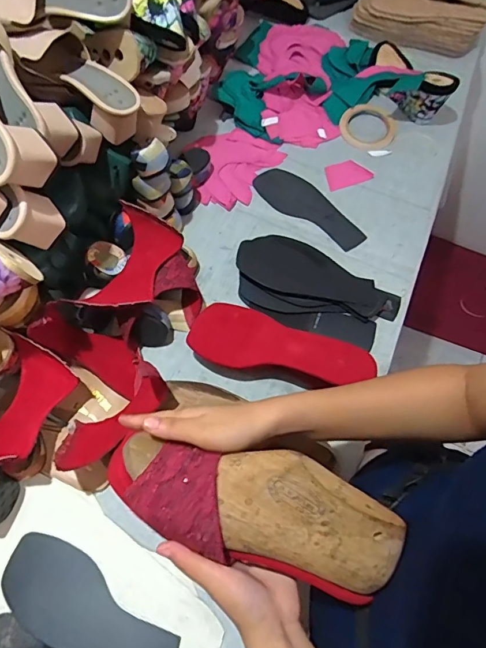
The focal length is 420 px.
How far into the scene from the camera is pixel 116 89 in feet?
1.716

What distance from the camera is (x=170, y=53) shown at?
0.596 m

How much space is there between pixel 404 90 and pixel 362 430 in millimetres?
687

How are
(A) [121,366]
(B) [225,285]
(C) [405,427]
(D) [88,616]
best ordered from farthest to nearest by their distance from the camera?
(B) [225,285] → (A) [121,366] → (D) [88,616] → (C) [405,427]

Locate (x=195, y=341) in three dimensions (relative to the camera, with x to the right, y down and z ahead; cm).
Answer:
(-6.3, 2.2, 55.3)

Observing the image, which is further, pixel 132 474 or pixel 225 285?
pixel 225 285

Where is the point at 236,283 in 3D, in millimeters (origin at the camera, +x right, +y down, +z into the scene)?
(-12, -63, 643)

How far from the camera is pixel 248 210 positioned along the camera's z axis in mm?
707

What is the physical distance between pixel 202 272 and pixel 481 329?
1.209 metres

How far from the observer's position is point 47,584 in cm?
47.1

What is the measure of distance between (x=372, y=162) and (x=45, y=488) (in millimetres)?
727

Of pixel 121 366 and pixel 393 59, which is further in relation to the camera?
pixel 393 59

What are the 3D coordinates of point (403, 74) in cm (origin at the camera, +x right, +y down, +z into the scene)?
(31.4, -49.2, 82.1)

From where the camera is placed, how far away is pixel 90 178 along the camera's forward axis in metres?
0.577

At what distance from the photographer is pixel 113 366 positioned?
1.857 feet

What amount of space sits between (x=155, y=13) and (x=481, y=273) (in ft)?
4.760

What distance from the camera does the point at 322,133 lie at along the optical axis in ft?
2.571

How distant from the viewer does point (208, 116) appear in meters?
0.814

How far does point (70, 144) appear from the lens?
1.590 ft

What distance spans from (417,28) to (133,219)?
0.762 metres

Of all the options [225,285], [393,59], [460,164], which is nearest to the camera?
[225,285]

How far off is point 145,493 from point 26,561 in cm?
25.7

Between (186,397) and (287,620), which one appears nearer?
(287,620)
